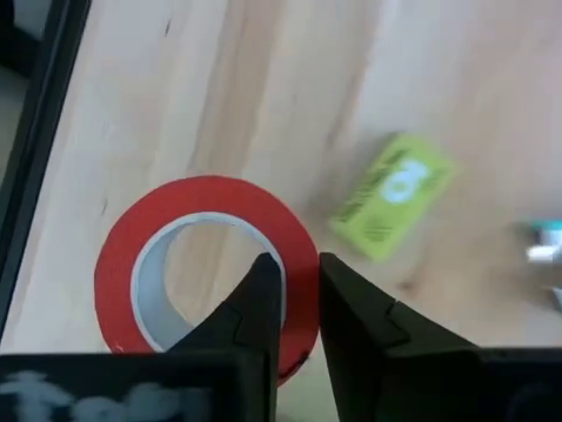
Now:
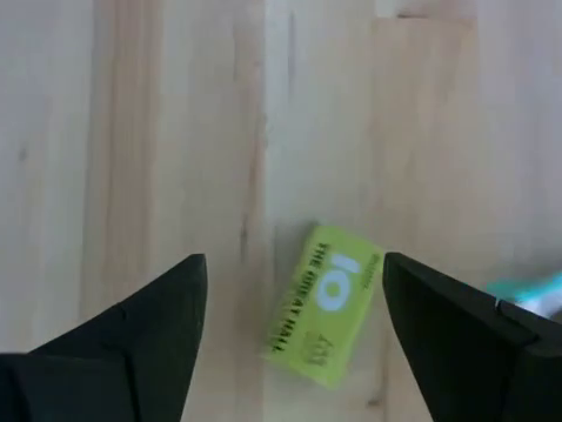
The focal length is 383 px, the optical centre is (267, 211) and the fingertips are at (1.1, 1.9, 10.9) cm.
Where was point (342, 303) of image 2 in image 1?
[405, 198]
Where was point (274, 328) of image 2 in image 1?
[343, 206]
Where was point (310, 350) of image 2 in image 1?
[369, 228]
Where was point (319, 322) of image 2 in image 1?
[381, 208]
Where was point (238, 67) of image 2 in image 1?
out of view
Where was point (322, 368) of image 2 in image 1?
[376, 243]
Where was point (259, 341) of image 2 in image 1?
[328, 214]
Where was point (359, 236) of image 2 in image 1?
[432, 149]
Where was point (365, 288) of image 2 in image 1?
[427, 191]
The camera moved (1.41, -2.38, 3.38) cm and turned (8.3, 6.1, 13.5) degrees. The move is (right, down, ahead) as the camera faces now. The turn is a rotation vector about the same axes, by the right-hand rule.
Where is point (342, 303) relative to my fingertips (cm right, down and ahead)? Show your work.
Same point in image 1: (405, 198)
Lens distortion: small
Without the rotation = (405, 198) rotated by (-8.3, -6.1, -13.5) degrees = (361, 226)
Parallax in y = 226 - 303 = -77 px
Pixels from centre = 226 - 211 = 15 px
Depth = (focal length * move down - pixels from centre * move ahead) / parallax = (383 * (-2.38) - 15 * 3.38) / (-77) = (-911.54 - 50.7) / (-77) = -962.24 / (-77) = 12.5 cm
Right of the camera = (x - centre x) * depth / focal length = (342 - 267) * 12.5 / 383 = 2.4 cm
Down from the camera = (y - centre y) * depth / focal length = (303 - 211) * 12.5 / 383 = 3.0 cm
Offset = (right, down, depth) - fingertips = (2.4, 3.0, 12.5) - (1.1, 1.9, 10.9) = (1.3, 1.1, 1.6) cm
Between the fingers? maybe
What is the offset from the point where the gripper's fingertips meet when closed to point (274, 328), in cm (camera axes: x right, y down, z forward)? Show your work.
Same point in image 1: (343, 206)
Lens distortion: small
Without the rotation = (343, 206) rotated by (-8.3, -6.1, -13.5) degrees = (305, 248)
Parallax in y = 248 - 328 = -80 px
Pixels from centre = 248 - 211 = 37 px
Depth = (focal length * move down - pixels from centre * move ahead) / parallax = (383 * (-2.38) - 37 * 3.38) / (-80) = (-911.54 - 125.06) / (-80) = -1036.6 / (-80) = 13.0 cm
Right of the camera = (x - centre x) * depth / focal length = (274 - 267) * 13.0 / 383 = 0.2 cm
Down from the camera = (y - centre y) * depth / focal length = (328 - 211) * 13.0 / 383 = 4.0 cm
Offset = (right, down, depth) - fingertips = (0.2, 4.0, 13.0) - (1.1, 1.9, 10.9) = (-0.9, 2.1, 2.1) cm
Between the fingers? no
